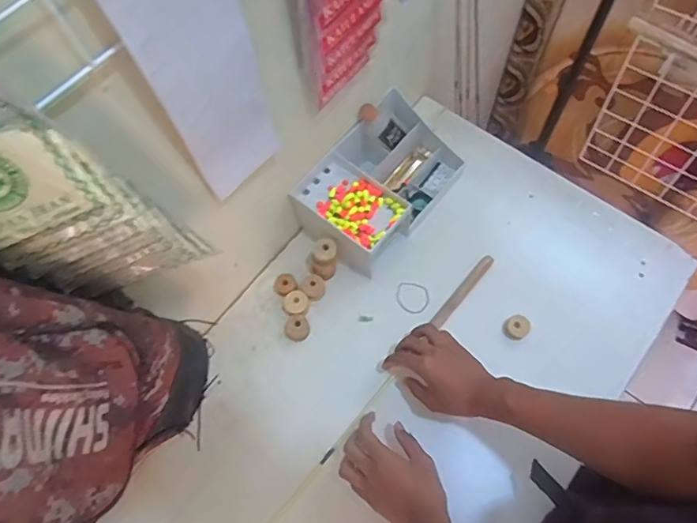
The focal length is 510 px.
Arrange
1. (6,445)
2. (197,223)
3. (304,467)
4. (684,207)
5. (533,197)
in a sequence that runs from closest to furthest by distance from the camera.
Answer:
(6,445) < (197,223) < (304,467) < (533,197) < (684,207)

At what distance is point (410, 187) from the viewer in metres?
0.759

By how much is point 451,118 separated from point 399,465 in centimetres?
54.9

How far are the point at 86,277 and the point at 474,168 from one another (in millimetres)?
557

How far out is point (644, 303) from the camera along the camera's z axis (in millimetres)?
708

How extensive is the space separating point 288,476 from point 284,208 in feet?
1.164

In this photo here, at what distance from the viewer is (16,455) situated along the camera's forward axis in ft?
0.979

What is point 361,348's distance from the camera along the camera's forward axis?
0.702m

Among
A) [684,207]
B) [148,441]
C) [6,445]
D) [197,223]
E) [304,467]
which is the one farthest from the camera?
[684,207]

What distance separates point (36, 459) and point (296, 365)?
1.315 feet

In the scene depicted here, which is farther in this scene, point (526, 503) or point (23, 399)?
point (526, 503)

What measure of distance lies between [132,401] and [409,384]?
33.6 cm

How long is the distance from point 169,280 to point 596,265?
59.4cm

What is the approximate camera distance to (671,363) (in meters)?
1.358

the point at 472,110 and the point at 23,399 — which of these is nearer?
the point at 23,399

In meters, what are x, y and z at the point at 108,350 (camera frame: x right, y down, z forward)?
(-0.179, 0.066, 0.389)

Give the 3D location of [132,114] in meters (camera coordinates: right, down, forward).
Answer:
(-0.172, -0.117, 0.415)

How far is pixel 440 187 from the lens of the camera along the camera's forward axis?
2.551 ft

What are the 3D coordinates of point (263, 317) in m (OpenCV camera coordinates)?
(-0.119, 0.079, 0.719)

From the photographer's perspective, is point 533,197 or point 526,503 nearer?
point 526,503

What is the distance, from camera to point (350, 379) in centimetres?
69.2

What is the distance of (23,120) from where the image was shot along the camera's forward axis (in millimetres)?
291

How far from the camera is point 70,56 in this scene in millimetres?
343
